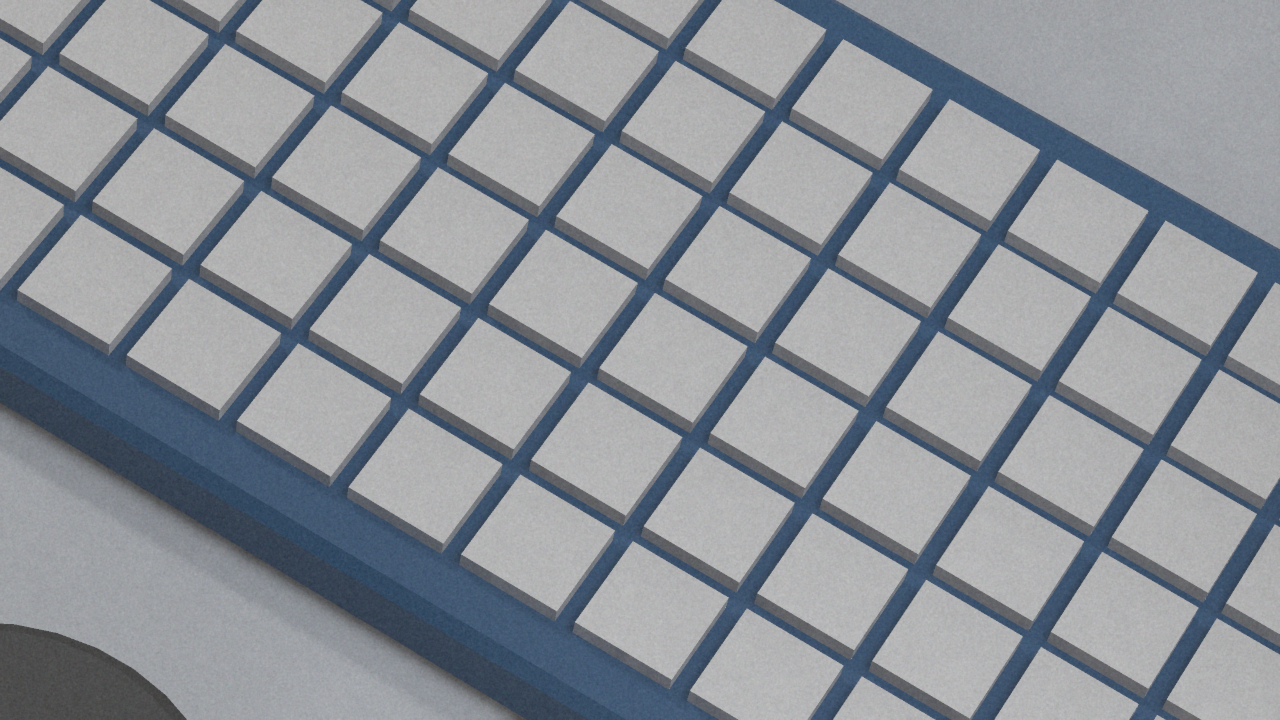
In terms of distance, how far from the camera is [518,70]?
0.694 m

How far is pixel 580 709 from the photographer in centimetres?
64.3

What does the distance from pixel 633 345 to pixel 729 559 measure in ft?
0.123

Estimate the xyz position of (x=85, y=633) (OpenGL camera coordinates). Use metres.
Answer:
(-0.079, -0.039, -0.653)

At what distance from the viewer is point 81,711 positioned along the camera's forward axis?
0.526 meters

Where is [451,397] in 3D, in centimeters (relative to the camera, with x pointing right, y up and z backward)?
(-2.7, -0.5, -66.2)

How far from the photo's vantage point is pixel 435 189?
26.79 inches

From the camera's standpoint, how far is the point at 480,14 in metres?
0.698

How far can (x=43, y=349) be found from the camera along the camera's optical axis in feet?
2.167

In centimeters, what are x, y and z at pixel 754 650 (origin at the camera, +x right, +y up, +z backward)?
(1.6, -4.1, -64.6)

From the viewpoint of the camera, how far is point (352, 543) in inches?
25.60

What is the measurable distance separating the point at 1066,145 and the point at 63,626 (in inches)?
6.75

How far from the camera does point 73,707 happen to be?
52.6 cm

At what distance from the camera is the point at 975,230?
2.273ft

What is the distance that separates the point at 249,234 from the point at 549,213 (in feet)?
0.150

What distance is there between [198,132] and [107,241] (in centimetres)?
2.4

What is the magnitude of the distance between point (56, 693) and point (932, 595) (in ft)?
0.551

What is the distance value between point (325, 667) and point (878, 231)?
10.7cm
